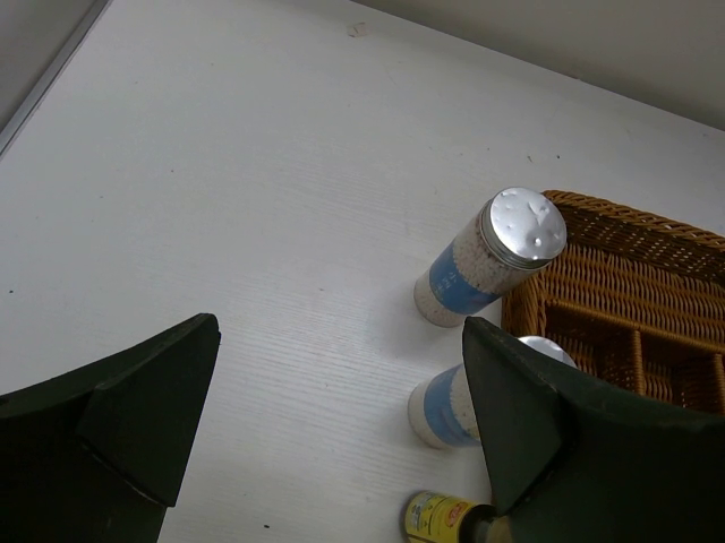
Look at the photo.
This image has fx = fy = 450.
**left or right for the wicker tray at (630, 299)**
right

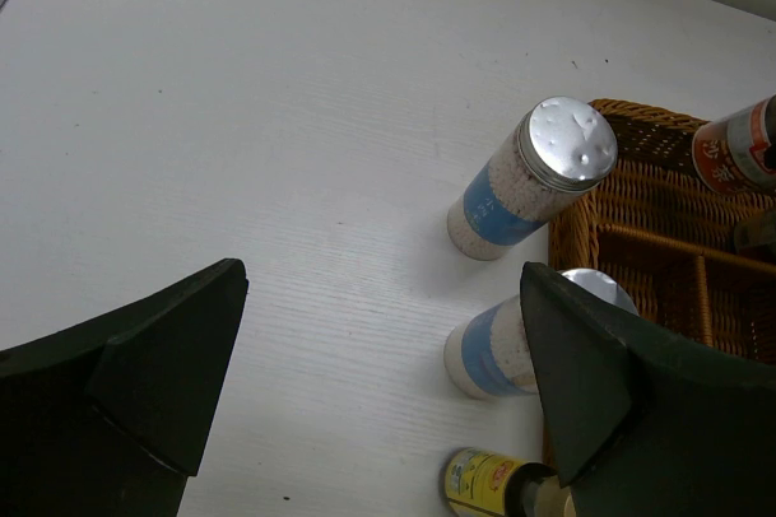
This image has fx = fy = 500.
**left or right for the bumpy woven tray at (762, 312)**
right

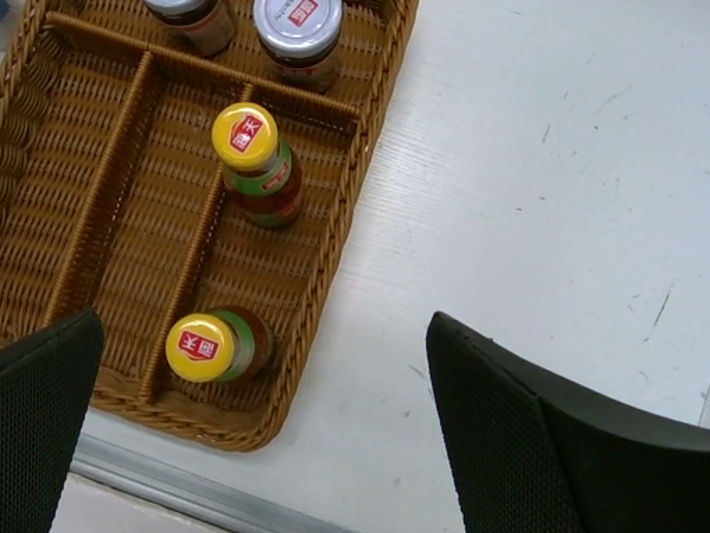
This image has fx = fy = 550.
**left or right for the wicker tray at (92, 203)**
left

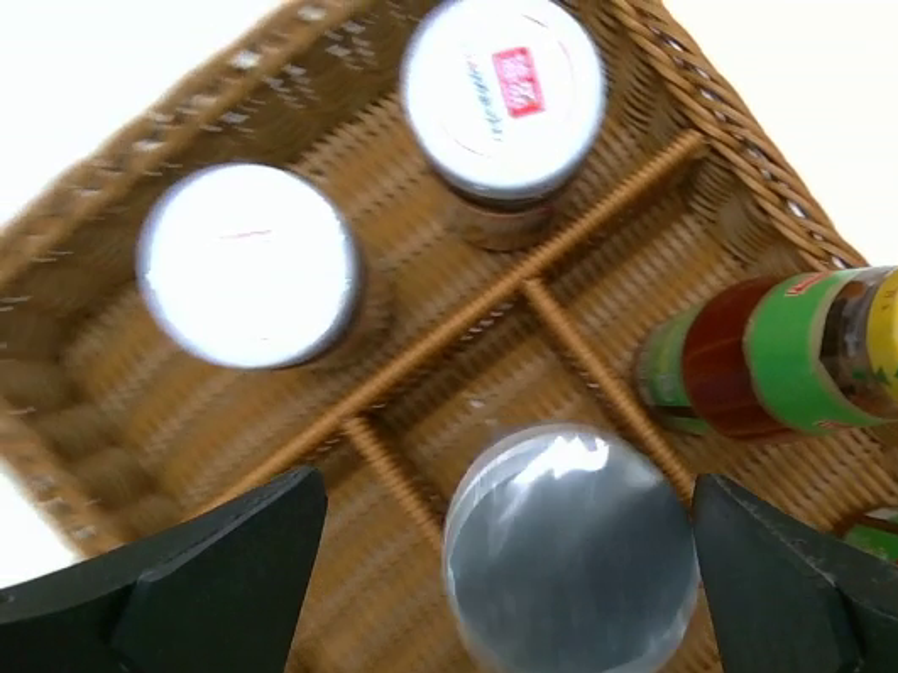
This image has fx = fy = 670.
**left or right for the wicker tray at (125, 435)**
left

